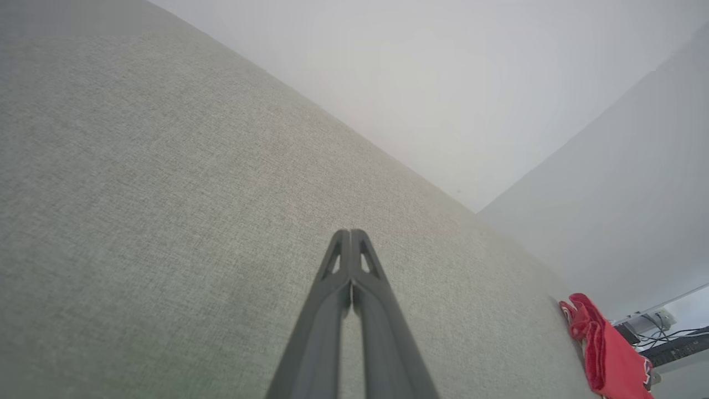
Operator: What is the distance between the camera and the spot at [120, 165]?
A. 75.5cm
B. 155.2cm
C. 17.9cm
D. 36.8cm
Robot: C.
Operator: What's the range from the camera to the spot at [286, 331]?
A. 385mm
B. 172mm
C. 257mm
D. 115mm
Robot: B.
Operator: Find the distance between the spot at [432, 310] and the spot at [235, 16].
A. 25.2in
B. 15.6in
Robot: A.
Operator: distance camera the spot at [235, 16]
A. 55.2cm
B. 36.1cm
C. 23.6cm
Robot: A.
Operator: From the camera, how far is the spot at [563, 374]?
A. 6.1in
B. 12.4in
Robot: B.
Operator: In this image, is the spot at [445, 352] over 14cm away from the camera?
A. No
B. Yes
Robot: B.
